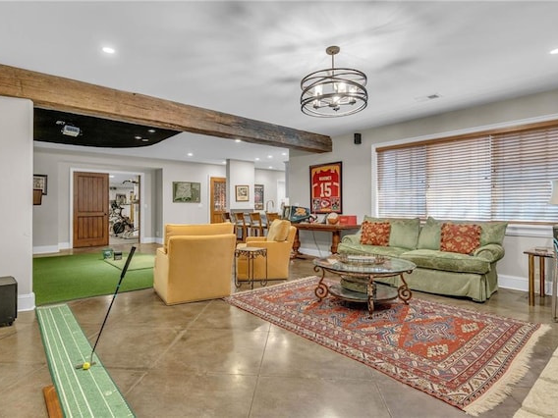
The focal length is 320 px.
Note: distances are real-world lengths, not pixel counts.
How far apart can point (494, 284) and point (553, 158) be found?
1776 mm

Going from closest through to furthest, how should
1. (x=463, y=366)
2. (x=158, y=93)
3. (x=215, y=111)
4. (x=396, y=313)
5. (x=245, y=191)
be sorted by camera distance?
(x=463, y=366), (x=396, y=313), (x=158, y=93), (x=215, y=111), (x=245, y=191)

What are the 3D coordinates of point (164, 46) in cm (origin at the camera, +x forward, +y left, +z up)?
(283, 103, 146)

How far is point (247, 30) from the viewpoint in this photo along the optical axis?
2.59 m

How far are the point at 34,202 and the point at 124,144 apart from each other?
2.33m

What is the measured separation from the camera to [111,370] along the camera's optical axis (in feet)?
6.99

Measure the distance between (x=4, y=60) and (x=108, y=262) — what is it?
3.94 m

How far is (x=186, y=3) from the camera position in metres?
2.22

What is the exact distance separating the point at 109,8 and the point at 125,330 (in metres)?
2.60

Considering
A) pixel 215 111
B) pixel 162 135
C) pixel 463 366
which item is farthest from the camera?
pixel 162 135

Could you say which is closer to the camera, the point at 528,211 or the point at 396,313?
the point at 396,313

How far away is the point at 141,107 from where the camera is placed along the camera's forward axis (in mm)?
4036

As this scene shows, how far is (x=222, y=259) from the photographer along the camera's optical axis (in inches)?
145

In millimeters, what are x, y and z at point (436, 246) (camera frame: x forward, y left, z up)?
(4569, -2212, -532)

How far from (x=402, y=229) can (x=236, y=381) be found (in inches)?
147

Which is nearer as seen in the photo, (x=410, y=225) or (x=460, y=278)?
(x=460, y=278)

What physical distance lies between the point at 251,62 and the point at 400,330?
2.88 meters

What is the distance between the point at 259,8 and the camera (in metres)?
2.29

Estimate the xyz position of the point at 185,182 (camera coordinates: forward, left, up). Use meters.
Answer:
(9.68, 2.88, 0.83)

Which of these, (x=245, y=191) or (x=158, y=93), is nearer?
(x=158, y=93)

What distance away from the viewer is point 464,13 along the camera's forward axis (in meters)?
2.45

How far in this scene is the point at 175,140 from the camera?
6.63 m

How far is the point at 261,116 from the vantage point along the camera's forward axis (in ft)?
16.7
